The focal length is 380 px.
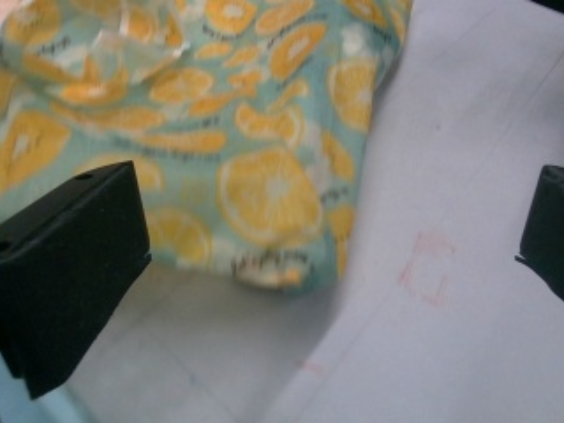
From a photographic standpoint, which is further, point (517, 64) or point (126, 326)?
point (517, 64)

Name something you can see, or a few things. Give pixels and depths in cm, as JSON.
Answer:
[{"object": "cloth", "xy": [226, 150], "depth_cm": 19.5}]

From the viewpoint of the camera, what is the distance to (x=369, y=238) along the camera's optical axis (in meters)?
0.239

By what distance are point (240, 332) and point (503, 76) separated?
339mm

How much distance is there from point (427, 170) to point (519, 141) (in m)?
0.095

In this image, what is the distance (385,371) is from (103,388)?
0.452ft

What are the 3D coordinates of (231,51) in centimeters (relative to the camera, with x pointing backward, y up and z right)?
(-30.2, 12.5, -3.9)

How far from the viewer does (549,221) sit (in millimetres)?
74

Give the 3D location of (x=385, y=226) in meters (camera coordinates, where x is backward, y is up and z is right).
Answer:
(-0.245, -0.010, 0.067)

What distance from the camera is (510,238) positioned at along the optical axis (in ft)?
0.800

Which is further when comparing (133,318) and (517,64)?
(517,64)

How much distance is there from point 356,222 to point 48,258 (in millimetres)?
202

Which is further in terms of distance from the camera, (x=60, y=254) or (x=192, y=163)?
(x=192, y=163)

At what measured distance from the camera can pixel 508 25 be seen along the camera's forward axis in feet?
1.343

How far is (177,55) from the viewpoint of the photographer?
301mm

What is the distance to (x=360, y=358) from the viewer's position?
198 millimetres

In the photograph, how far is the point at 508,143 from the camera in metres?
0.298

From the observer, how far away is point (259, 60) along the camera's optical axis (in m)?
0.277
